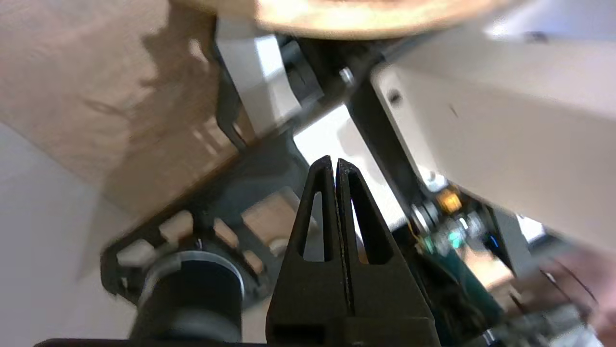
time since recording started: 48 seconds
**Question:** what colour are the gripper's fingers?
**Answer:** they're black.

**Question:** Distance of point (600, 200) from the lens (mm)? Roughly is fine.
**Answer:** 145 mm

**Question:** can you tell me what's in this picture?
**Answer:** it's a tilted, blurry view past a gripper, with a dark frame-like structure, a brown surface on the left, pale panels, and a cluttered background with small bright spots on the right.

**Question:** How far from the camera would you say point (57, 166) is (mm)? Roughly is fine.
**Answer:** 775 mm

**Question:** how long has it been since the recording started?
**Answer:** it's been 48 seconds.

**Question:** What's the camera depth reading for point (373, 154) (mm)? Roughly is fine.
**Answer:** 291 mm

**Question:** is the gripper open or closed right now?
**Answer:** it looks closed, with the two fingers right up against each other.

